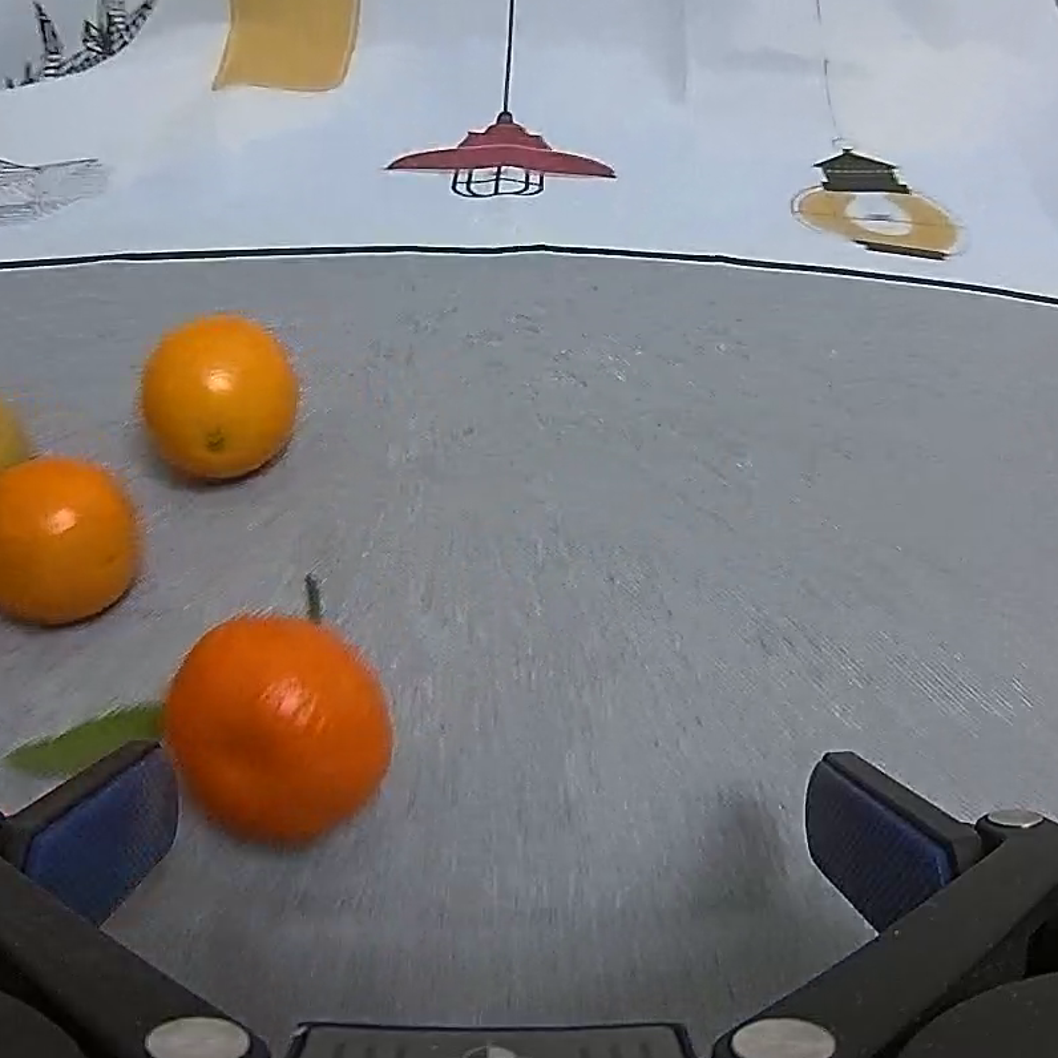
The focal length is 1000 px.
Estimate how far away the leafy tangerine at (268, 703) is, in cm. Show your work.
True size ≈ 3.9 cm
Edge pixels: (231, 620), (326, 834)
Size in pixels = √((326 - 231)² + (834 - 620)²) = 234 px
Depth = focal length · true size / size in pixels = 1000 · 3.9 / 234 = 16.7 cm
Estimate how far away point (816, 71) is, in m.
0.380
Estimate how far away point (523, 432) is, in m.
0.241
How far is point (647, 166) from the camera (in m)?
0.344
